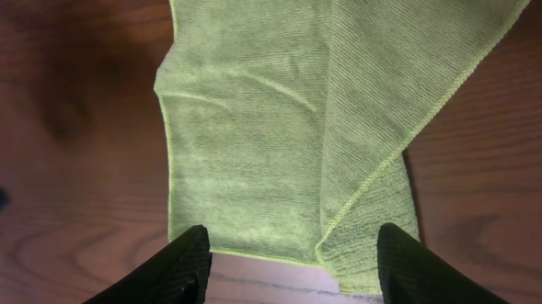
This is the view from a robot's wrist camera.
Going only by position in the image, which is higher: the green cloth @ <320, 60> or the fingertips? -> the green cloth @ <320, 60>
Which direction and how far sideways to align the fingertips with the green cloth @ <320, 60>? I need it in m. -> right: 0.022 m
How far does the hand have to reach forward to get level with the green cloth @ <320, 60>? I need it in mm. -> 158 mm
